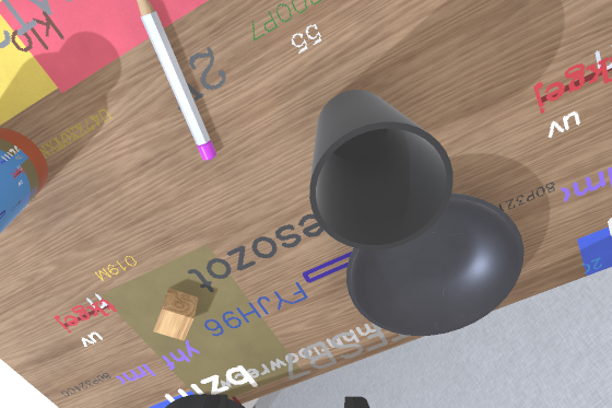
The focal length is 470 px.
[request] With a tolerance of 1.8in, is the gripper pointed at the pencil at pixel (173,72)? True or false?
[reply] false
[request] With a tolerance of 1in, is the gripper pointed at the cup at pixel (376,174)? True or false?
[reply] false
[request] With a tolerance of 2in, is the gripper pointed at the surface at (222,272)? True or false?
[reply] false
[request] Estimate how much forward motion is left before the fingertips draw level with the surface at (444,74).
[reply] roughly 19.0cm
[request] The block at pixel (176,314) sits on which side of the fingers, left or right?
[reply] left
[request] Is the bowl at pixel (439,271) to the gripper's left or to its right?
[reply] right
